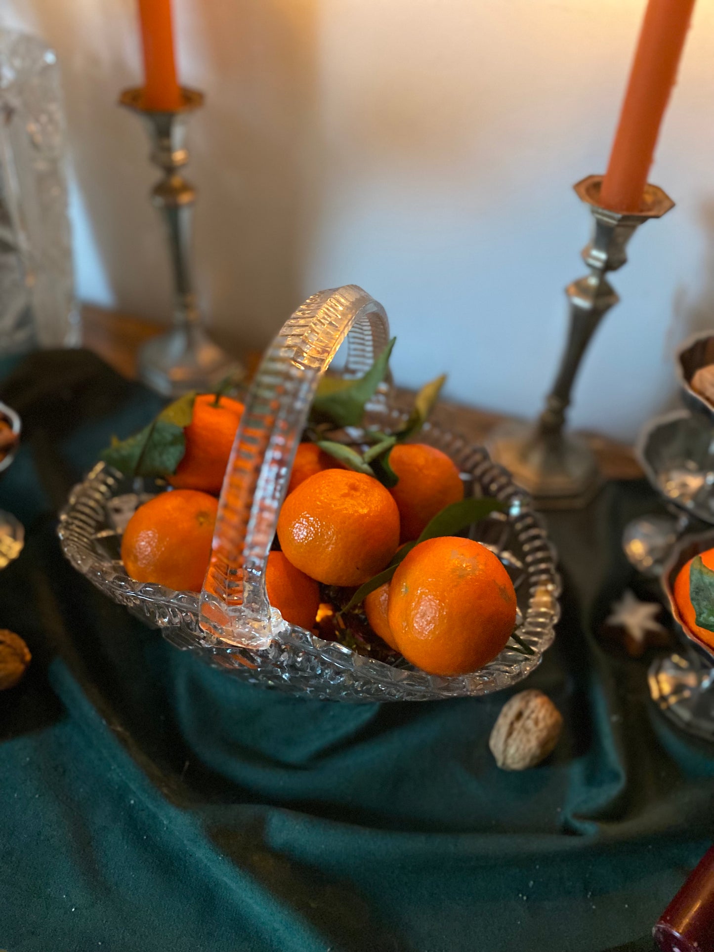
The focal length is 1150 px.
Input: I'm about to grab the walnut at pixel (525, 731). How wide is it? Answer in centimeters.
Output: 2.9cm
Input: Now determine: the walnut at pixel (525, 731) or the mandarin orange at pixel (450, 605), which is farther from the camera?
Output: the walnut
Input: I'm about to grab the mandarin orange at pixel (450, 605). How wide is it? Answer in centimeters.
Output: 5.6cm
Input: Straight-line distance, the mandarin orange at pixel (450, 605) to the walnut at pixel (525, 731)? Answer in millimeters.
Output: 106mm
